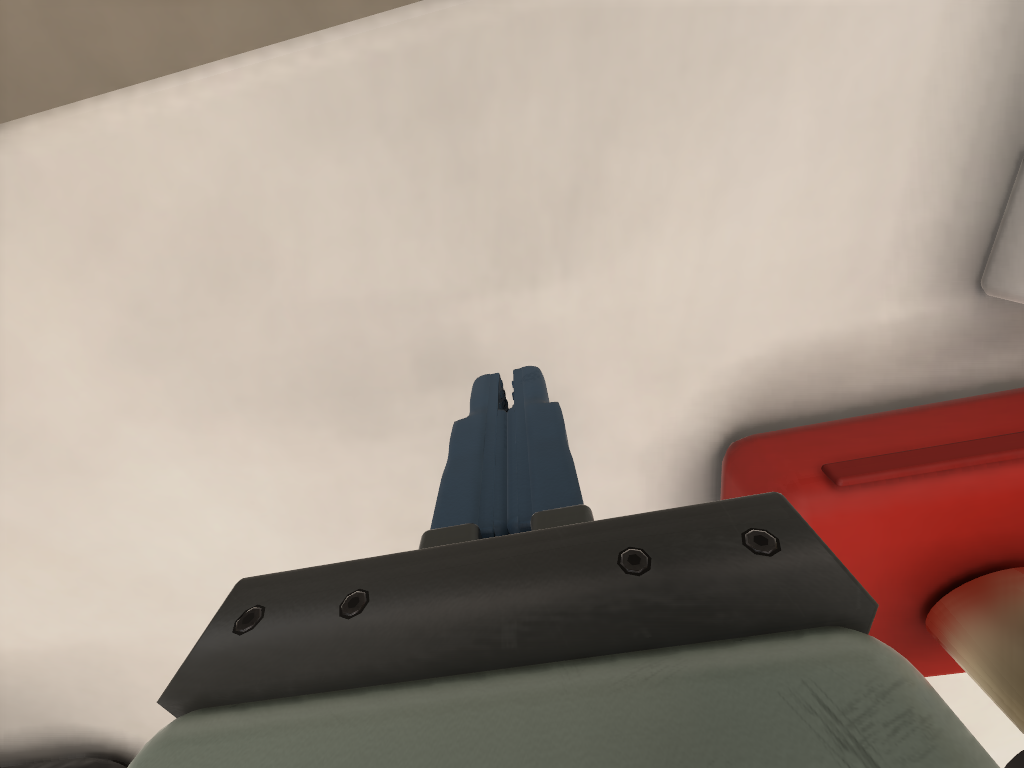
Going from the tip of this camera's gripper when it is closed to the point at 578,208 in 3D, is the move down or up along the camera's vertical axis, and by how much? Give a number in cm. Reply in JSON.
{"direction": "up", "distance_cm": 8.2}

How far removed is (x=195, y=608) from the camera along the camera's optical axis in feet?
0.96

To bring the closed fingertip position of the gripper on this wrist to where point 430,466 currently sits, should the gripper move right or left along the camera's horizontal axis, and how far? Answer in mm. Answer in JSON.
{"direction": "left", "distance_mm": 49}

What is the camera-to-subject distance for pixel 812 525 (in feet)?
0.57

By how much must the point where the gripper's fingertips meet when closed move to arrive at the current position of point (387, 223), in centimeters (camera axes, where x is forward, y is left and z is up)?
(1.6, 5.5, 7.6)

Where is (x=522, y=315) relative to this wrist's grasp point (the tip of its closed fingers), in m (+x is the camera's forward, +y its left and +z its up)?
(0.036, -0.004, 0.040)

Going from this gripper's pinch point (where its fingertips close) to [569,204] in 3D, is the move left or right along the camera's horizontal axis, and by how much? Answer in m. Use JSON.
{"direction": "right", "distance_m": 0.024}

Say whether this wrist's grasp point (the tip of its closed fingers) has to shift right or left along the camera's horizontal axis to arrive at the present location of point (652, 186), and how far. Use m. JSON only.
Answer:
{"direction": "right", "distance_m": 0.058}

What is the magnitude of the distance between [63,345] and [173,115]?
5.20 inches

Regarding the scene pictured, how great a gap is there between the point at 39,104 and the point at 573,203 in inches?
54.62

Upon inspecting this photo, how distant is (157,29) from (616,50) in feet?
3.89

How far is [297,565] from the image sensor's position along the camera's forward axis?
27.1 centimetres

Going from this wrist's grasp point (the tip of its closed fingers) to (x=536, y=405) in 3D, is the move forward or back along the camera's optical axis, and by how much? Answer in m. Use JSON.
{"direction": "back", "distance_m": 0.035}

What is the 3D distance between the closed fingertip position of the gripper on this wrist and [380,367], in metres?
0.09

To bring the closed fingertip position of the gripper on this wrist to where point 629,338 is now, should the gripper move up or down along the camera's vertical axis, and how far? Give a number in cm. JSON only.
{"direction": "up", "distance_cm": 3.0}

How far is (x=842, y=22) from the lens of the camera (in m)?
0.14

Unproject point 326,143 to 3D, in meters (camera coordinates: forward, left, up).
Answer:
(0.155, 0.074, 0.096)

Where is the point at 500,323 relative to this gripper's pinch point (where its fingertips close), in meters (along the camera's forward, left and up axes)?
(0.037, 0.006, 0.036)

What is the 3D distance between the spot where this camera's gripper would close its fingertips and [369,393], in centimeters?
9.4

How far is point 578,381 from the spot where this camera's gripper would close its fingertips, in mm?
63
